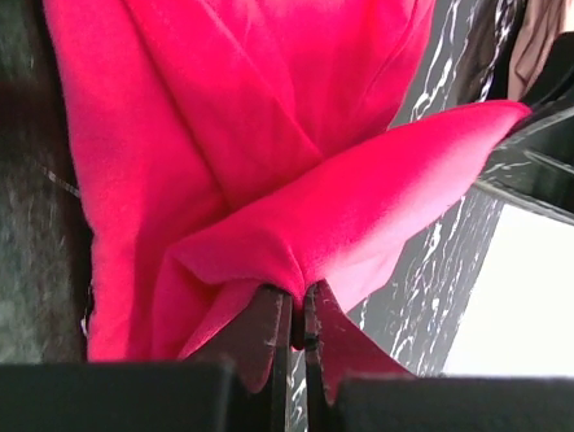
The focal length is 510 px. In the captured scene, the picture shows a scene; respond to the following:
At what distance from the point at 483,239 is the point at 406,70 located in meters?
0.482

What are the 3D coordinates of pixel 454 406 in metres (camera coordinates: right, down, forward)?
(0.011, 0.012, 0.032)

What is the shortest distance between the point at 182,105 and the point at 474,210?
0.487 metres

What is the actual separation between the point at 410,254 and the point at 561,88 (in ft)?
0.742

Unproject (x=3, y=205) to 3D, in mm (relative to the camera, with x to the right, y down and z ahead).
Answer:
(-82, -3, 148)

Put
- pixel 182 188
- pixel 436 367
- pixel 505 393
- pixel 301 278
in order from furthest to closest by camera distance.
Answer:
pixel 436 367 > pixel 182 188 > pixel 301 278 > pixel 505 393

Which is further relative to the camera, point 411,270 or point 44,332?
point 411,270

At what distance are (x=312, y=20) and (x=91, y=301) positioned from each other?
14.2 centimetres

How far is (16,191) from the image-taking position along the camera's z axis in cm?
14.9

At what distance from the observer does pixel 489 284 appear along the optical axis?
30.75 inches

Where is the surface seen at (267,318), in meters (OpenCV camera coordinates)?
(-0.004, 0.020, 0.099)

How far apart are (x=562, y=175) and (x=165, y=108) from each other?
0.666 ft

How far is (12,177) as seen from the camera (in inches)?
5.76

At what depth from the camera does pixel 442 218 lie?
491 millimetres

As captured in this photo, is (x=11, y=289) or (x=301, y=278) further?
(x=11, y=289)

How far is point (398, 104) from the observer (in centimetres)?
26.5

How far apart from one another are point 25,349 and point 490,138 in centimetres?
19.4

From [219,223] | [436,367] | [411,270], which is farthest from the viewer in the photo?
[436,367]

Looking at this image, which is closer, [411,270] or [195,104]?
[195,104]

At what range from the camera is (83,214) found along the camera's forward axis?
170 millimetres

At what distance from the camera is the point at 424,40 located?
0.269 m

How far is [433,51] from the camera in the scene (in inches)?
12.82

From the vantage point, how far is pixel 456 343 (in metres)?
0.840
